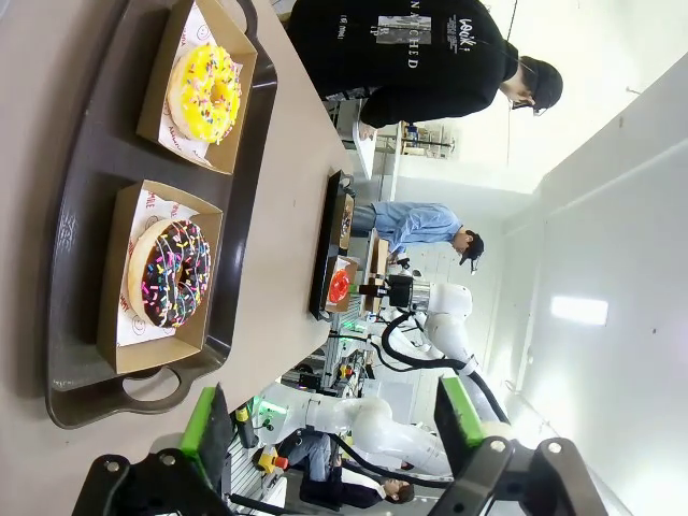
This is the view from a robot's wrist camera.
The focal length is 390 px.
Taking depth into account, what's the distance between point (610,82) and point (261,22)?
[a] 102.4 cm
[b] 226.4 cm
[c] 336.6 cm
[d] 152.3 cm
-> [c] 336.6 cm
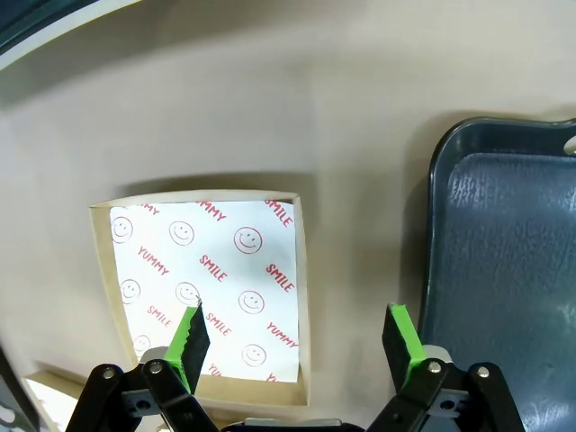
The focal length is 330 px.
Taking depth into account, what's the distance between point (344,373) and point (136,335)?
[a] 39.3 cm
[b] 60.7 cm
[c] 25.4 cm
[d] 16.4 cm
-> [d] 16.4 cm
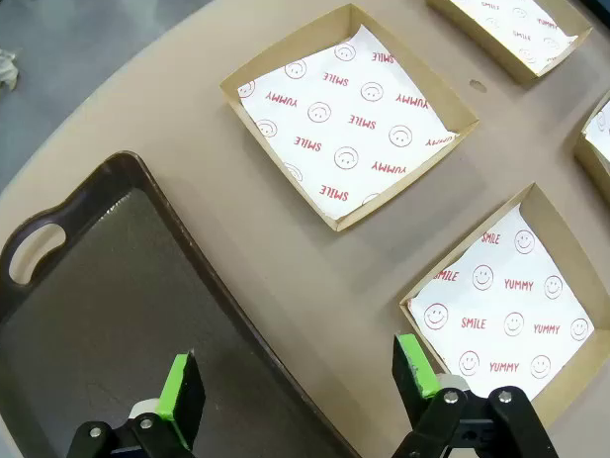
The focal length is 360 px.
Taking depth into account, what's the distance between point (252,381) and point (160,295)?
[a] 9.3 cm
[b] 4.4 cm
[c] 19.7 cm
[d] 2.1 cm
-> [a] 9.3 cm
